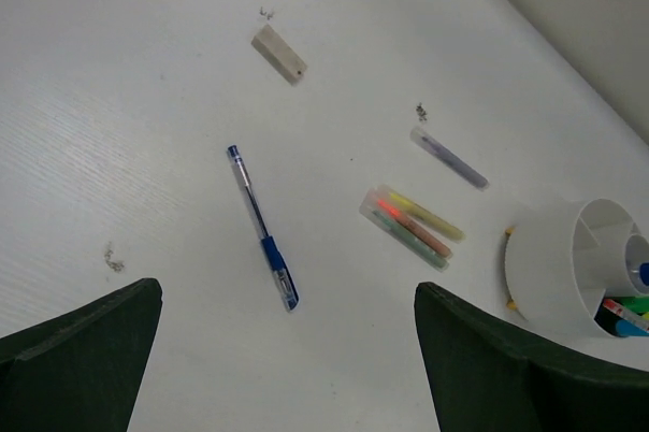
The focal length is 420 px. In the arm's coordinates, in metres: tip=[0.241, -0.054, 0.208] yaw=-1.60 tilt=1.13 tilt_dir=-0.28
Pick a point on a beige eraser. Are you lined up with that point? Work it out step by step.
Beige eraser: at (268, 41)
Going straight down, the gripper lands at: (175, 306)
Gap right in the image ≈ 0.066 m
Gap up in the image ≈ 0.242 m
Image right, in the arm's axes = (cos(yaw), sin(yaw)) = (cos(-1.60), sin(-1.60)) = (-0.029, -1.000)
Image up, in the arm's axes = (-sin(yaw), cos(yaw)) = (1.000, -0.029)
Move = gap right × image right + gap up × image up = 0.066 × (-0.029, -1.000) + 0.242 × (1.000, -0.029) = (0.240, -0.073) m
New position = tip + move = (0.241, -0.054) + (0.240, -0.073) = (0.481, -0.127) m
Distance to move = √(0.240² + (-0.073)²) = 0.251 m
Lined up (within 0.02 m)? 0.251 ≥ 0.02, so no
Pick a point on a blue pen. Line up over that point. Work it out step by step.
Blue pen: at (282, 276)
Going straight down, the gripper lands at: (175, 306)
Gap right in the image ≈ 0.087 m
Gap up in the image ≈ 0.028 m
Image right, in the arm's axes = (cos(yaw), sin(yaw)) = (cos(-1.60), sin(-1.60)) = (-0.029, -1.000)
Image up, in the arm's axes = (-sin(yaw), cos(yaw)) = (1.000, -0.029)
Move = gap right × image right + gap up × image up = 0.087 × (-0.029, -1.000) + 0.028 × (1.000, -0.029) = (0.025, -0.088) m
New position = tip + move = (0.241, -0.054) + (0.025, -0.088) = (0.266, -0.142) m
Distance to move = √(0.025² + (-0.088)²) = 0.091 m
Lined up already (within 0.02 m)? 0.091 ≥ 0.02, so no
